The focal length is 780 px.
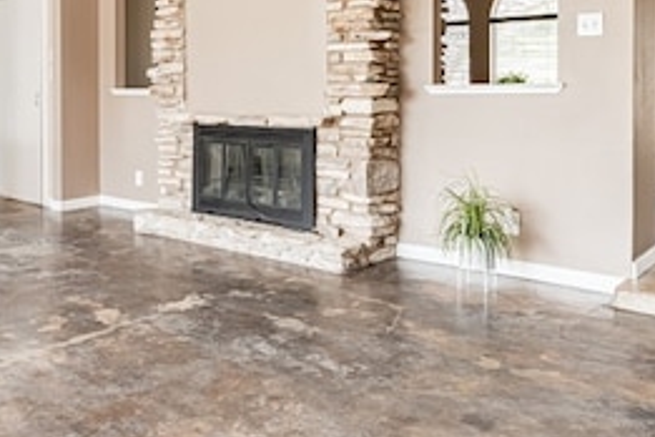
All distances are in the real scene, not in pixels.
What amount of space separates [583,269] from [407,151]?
1.16 m

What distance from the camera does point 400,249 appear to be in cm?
514

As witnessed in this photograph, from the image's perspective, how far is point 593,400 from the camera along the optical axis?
312 cm

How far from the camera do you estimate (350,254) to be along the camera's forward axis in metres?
4.76

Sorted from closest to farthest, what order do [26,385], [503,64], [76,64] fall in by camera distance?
[26,385]
[76,64]
[503,64]

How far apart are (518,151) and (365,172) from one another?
848mm

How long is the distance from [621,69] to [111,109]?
13.5 feet

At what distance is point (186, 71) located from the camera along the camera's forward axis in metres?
5.80

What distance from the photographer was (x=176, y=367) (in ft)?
10.4

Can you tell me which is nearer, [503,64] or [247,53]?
[247,53]

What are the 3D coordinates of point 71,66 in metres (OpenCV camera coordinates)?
(-2.22, -1.30, 6.40)

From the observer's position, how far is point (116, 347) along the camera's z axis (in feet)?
11.0

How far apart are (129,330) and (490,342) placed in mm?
1569

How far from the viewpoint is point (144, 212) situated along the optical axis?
5.91 meters

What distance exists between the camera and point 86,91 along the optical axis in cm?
657

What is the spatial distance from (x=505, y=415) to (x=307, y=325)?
1102 millimetres

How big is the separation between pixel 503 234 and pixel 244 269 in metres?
1.46

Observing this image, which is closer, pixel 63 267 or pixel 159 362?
pixel 159 362

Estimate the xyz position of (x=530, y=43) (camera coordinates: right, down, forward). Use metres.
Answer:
(2.31, -2.08, 9.58)

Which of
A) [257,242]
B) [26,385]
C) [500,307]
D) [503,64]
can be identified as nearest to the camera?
[26,385]

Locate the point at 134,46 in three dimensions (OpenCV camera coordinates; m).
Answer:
(-1.76, -1.57, 6.84)

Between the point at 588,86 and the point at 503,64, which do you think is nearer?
the point at 588,86

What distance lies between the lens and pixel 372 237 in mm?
4936
